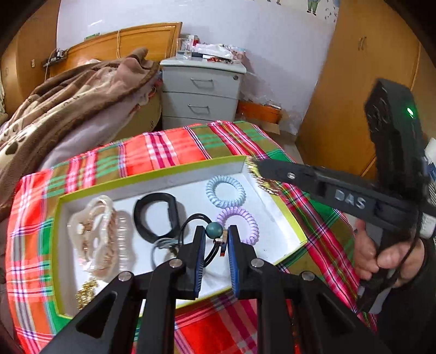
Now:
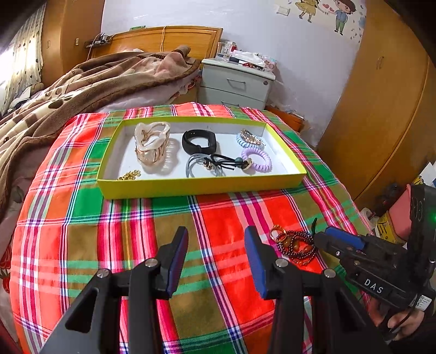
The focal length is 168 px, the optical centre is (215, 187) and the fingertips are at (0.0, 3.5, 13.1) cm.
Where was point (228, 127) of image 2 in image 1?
[195, 173]
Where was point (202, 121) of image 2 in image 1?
[158, 176]
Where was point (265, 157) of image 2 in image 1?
[249, 219]
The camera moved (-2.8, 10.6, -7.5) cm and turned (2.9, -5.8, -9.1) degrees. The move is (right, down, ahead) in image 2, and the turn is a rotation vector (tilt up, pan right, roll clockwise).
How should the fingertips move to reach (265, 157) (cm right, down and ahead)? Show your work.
Same point in image 1: (249, 219)
Lens distortion: small
With the camera's turn undone = (249, 219) rotated by (-2.9, 5.8, 9.1) degrees = (261, 235)
Parallax in y = 235 − 157 = 78 px
Pixels from centre = 235 − 187 = 48 px
Depth = (focal length × move down − pixels from centre × move ahead) ÷ parallax = (168 × 10.6 − 48 × (-7.5)) ÷ 78 = (1780.8 − (-360)) ÷ 78 = 2140.8 ÷ 78 = 27.4 cm
Right of the camera ≈ 8.6 cm
Down from the camera ≈ -5.1 cm
Offset = (right, down, depth) − fingertips = (8.6, -5.1, 27.4) − (0.0, 3.5, 13.1) = (8.6, -8.6, 14.3) cm
Would the fingertips close on that exact spot? no
